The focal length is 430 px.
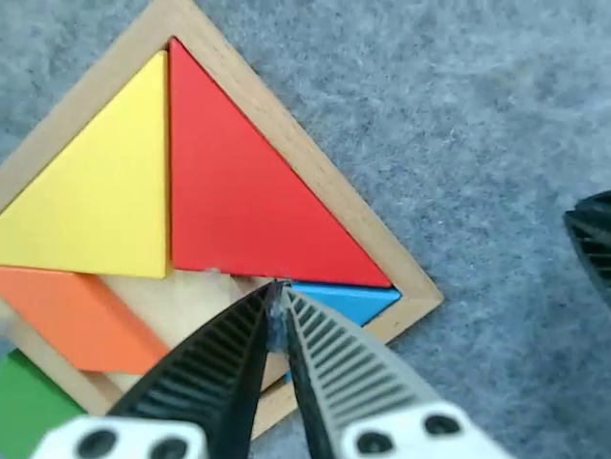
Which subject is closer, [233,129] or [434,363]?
[233,129]

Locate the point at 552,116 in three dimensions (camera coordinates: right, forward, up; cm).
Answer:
(7.2, 12.7, 3.3)

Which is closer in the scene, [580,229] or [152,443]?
[152,443]

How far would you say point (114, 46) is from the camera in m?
0.12

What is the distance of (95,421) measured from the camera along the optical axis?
0.07 meters

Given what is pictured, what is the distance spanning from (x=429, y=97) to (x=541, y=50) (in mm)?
33

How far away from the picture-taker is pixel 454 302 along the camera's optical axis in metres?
0.14

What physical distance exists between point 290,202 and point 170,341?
0.07 m

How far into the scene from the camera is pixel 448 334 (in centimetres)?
14.5

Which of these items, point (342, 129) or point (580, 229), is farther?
point (342, 129)

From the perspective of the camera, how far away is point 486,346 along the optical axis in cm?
14.5

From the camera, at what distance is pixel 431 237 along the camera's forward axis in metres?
0.14

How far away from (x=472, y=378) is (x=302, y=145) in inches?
3.81

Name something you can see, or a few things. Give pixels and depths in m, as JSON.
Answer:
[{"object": "square wooden tray", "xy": [287, 142], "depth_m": 0.126}, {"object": "blue triangle", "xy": [345, 299], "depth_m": 0.135}, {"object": "red triangle", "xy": [238, 200], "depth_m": 0.130}, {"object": "yellow triangle", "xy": [103, 200], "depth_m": 0.133}]

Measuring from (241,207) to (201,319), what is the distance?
45 millimetres

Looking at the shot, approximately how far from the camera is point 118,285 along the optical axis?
0.486 feet

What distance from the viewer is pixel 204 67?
12.3cm

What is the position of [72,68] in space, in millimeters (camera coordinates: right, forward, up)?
(-71, 134, 49)
